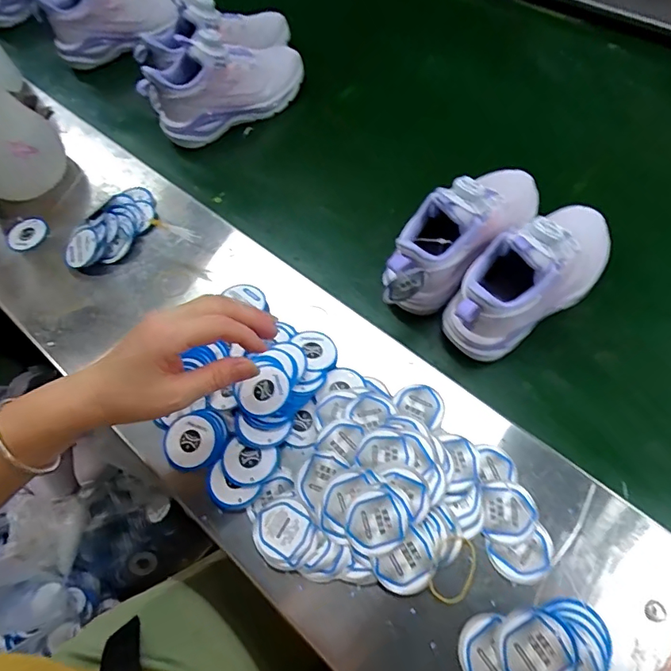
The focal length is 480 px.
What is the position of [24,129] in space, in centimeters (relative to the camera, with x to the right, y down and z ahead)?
(-34.7, -23.0, 53.3)

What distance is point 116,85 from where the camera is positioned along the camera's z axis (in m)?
0.682

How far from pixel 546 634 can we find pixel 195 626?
317 millimetres

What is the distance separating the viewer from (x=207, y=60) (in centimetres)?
56.9

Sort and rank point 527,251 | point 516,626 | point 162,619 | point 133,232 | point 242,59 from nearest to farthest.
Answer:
point 516,626, point 527,251, point 162,619, point 133,232, point 242,59

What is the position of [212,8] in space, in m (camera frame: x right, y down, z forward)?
(-0.155, -0.411, 0.600)

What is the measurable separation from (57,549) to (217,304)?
64.9 cm

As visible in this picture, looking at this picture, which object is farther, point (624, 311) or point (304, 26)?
point (304, 26)

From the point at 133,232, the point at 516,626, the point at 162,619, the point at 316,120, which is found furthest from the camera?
the point at 316,120

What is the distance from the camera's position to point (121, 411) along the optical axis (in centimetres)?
31.2

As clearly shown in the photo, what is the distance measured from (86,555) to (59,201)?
0.559 meters

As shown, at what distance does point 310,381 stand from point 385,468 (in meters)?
0.100

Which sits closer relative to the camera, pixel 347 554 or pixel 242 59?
pixel 347 554

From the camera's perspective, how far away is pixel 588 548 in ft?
1.188

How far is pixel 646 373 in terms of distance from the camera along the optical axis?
451 mm

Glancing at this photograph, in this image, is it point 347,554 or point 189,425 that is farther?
point 189,425

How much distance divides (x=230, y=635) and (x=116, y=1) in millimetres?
758

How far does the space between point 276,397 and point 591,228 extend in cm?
35.0

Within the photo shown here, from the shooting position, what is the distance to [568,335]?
1.531 feet

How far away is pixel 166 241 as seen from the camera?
52.6 centimetres

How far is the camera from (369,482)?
385 millimetres

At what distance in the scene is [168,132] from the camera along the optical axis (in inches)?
23.66

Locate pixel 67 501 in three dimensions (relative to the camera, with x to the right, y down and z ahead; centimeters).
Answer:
(-43.6, 27.0, 77.6)
